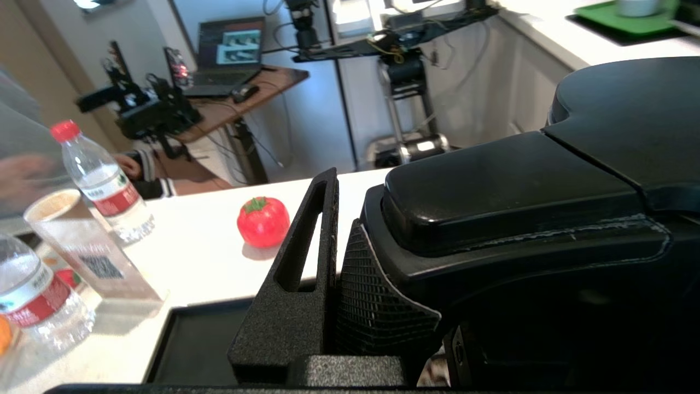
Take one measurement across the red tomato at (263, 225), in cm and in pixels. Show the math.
True size ≈ 7.8 cm
Edge pixels: (263, 196), (263, 249)
Apparent size = 249 - 196 = 53 px
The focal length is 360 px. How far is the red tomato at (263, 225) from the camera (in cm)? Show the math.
Distance from the camera = focal length × true size / apparent size = 360 × 7.8 / 53 = 53.0 cm
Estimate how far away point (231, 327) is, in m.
0.43
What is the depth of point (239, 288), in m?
0.49
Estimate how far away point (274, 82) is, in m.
1.27
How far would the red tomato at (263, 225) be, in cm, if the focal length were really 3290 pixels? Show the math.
Distance from the camera = focal length × true size / apparent size = 3290 × 7.8 / 53 = 484.2 cm
